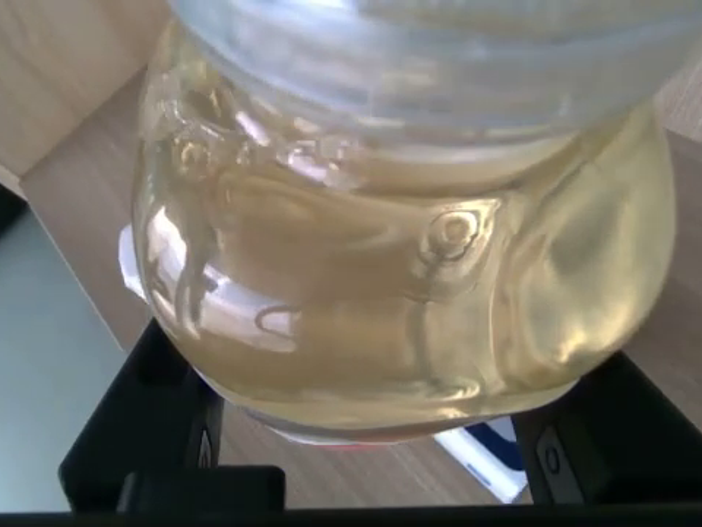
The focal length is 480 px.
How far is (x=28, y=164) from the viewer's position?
0.61 meters

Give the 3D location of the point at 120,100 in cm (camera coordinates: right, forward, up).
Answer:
(-31.6, 62.8, 22.4)

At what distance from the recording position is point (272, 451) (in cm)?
37.7

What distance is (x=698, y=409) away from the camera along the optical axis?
29.0 centimetres

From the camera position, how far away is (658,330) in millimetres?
314

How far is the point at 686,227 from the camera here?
1.110 ft

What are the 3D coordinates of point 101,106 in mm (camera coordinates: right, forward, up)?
(-345, 631, 218)

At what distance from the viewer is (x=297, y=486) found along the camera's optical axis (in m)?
0.36

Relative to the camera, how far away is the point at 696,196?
341mm

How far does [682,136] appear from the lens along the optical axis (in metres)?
0.34

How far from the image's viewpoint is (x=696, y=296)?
319mm
